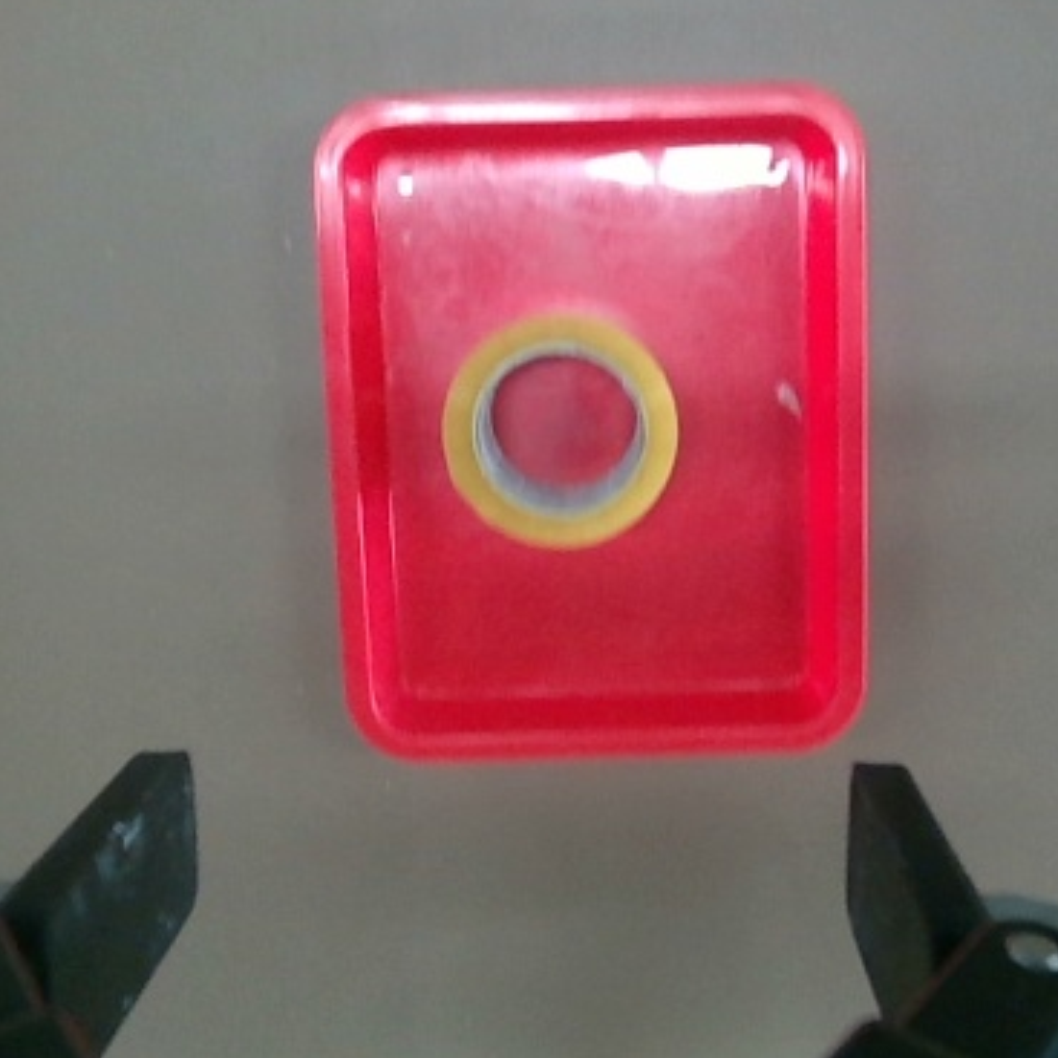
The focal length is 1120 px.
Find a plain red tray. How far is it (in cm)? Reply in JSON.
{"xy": [690, 220], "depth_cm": 56.9}
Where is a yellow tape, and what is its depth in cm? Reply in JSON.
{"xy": [523, 508], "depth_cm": 53.6}
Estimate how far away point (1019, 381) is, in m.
0.579
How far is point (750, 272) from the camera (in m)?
0.572
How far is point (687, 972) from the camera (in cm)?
61.9
